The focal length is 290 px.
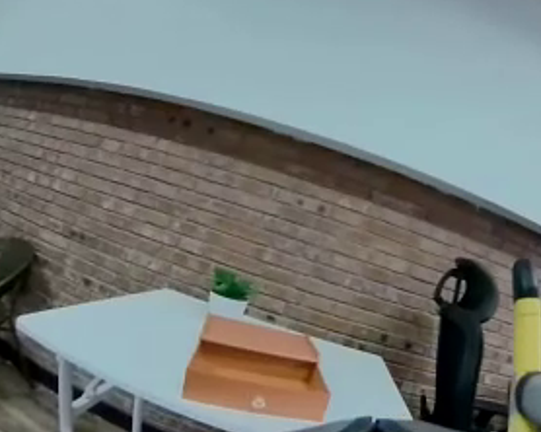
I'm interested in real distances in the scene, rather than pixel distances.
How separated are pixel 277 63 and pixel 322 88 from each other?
20.5 centimetres

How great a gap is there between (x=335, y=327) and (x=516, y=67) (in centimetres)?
140.3

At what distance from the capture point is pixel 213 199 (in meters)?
1.243

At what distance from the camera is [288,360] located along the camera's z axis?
560 millimetres

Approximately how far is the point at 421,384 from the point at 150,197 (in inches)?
54.59

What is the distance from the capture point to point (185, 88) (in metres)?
1.182

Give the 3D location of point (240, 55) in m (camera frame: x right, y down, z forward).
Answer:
(-0.143, -0.626, 1.164)

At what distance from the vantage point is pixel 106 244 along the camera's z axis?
1320mm

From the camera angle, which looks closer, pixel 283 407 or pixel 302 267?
pixel 283 407

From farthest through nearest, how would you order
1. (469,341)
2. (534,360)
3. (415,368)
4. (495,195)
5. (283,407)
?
(415,368)
(495,195)
(469,341)
(283,407)
(534,360)

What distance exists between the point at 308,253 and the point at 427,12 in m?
1.165

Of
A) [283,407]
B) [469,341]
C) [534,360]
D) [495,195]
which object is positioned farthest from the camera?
[495,195]

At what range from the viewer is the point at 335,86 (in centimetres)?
107.6

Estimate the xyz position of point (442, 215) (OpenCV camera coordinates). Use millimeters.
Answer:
(685, -25, 1057)

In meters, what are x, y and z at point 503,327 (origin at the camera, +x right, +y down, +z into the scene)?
(0.982, 0.469, 0.931)

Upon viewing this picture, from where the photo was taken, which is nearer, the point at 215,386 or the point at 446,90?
the point at 215,386

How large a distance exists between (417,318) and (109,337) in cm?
102.7

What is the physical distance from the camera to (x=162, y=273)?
1.244m

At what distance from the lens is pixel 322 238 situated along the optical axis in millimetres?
1137

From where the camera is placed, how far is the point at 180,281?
1.224 metres

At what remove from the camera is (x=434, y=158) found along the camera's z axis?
0.971 m

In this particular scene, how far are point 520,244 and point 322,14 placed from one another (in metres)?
1.307
